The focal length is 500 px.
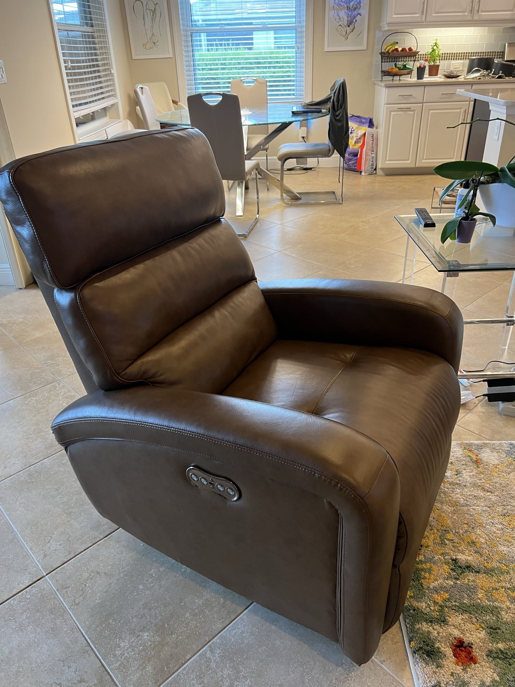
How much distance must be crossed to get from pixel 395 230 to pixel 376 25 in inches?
111

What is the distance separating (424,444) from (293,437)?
0.42 metres

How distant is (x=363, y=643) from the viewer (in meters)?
0.97

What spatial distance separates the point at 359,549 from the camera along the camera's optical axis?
84 centimetres

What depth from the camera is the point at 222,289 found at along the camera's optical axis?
1443mm

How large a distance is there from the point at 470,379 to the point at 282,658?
4.40ft

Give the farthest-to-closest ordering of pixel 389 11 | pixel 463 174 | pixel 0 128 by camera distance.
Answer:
pixel 389 11
pixel 0 128
pixel 463 174

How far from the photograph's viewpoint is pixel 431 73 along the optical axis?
512 cm

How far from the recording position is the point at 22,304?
9.45 feet

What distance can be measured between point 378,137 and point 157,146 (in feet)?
14.8

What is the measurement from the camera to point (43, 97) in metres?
3.14

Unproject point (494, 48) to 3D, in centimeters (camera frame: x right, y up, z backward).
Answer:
(249, 309, -519)

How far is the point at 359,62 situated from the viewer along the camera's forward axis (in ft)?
17.4

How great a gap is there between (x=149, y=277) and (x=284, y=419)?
1.74ft

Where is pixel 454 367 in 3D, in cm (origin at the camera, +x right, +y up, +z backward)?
(57, -7, -142)

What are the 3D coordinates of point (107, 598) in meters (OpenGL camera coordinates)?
(-0.38, -0.65, -1.27)

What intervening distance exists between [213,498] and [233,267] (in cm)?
73

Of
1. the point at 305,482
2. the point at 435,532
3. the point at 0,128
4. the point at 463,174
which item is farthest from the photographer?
the point at 0,128

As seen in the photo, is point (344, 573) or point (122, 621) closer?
point (344, 573)

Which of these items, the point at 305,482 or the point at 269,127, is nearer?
the point at 305,482

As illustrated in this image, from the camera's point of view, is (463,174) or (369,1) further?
(369,1)

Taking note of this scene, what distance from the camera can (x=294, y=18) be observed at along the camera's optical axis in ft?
17.3

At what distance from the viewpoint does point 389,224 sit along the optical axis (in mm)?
3898
